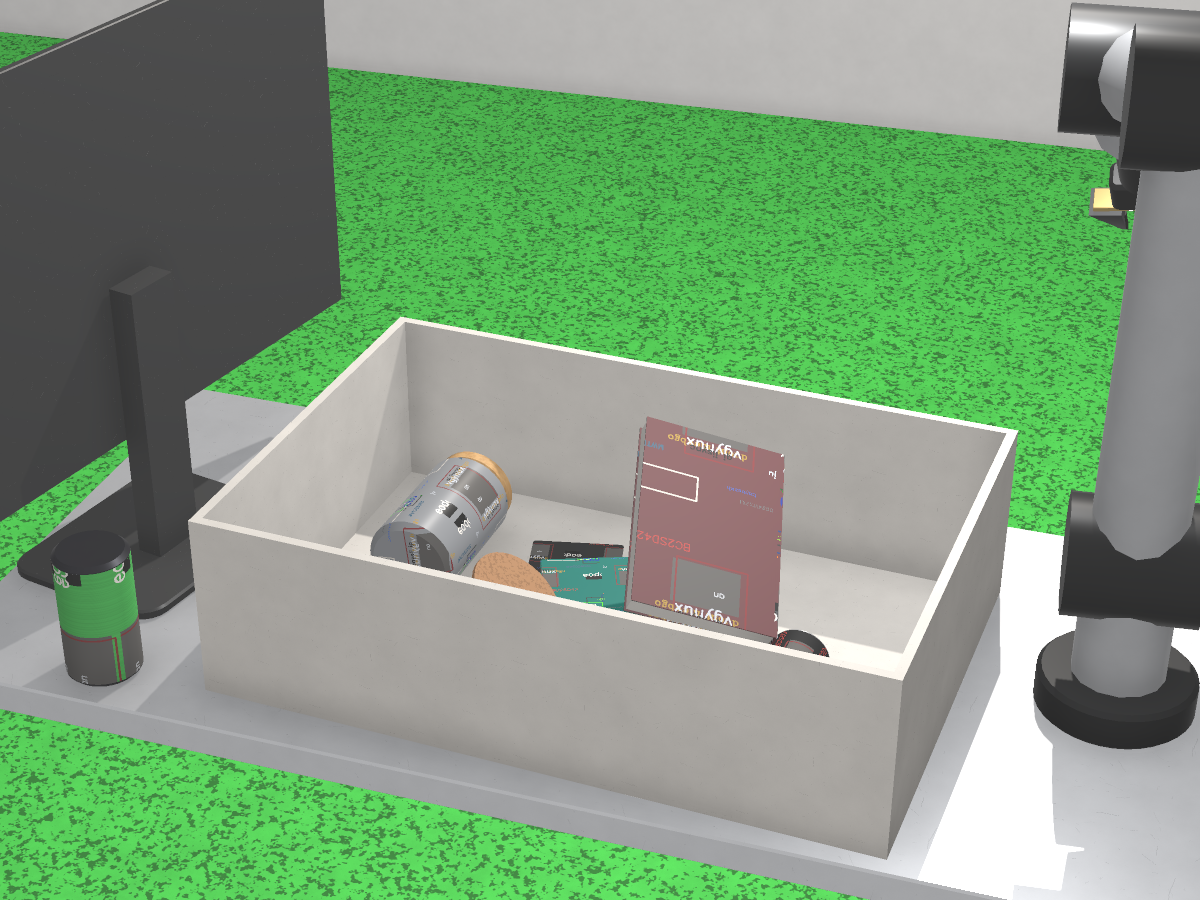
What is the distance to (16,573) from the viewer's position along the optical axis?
2070mm

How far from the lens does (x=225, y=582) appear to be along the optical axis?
6.059 feet

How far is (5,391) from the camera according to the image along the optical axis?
1871 millimetres

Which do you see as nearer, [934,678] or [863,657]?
[934,678]

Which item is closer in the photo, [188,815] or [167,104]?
[167,104]

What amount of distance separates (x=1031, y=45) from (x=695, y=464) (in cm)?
339.7

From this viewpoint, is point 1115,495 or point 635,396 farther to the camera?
point 635,396

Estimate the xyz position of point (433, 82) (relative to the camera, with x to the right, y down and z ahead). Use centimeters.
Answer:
(-41.1, -90.7, 552.5)

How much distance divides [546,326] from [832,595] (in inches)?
94.13

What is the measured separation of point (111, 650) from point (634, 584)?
44.9 centimetres

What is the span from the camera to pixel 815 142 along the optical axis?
17.060 feet

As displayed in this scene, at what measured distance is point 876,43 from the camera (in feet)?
17.03

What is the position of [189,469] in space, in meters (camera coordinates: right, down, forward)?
(-0.382, 0.018, 2.081)

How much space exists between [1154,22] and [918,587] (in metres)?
0.57

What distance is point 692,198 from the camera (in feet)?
16.14

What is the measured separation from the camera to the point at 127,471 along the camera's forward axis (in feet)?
7.32

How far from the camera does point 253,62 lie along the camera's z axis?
2.05 metres
